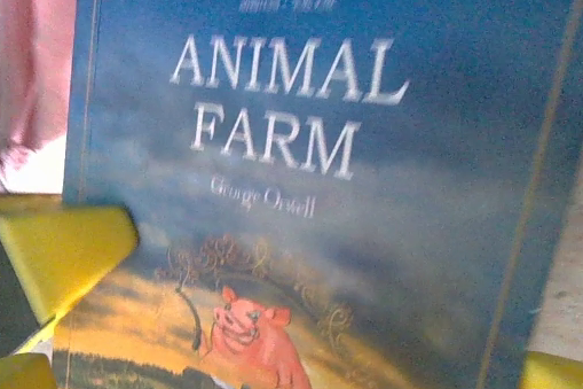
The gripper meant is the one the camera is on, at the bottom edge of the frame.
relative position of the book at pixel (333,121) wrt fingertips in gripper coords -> 1.4 cm to the right, 4.4 cm up and 3.6 cm forward
